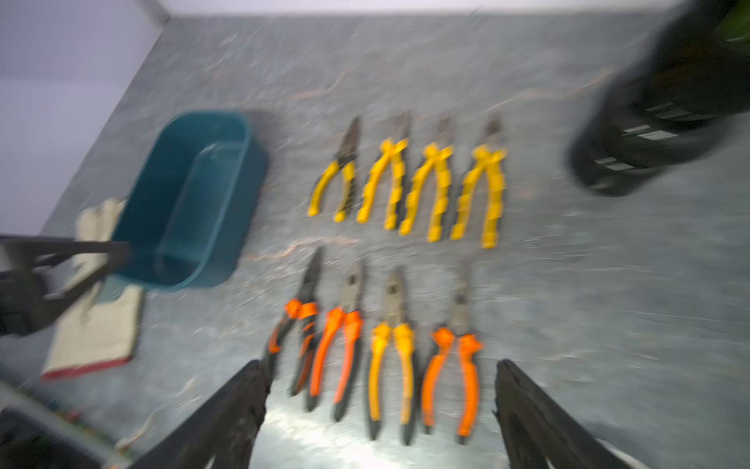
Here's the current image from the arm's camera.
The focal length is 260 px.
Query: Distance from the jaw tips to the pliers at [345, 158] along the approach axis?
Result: 328 mm
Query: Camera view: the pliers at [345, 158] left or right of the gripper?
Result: Left
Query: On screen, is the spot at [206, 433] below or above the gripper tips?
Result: Below
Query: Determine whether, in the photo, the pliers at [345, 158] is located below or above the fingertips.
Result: Above
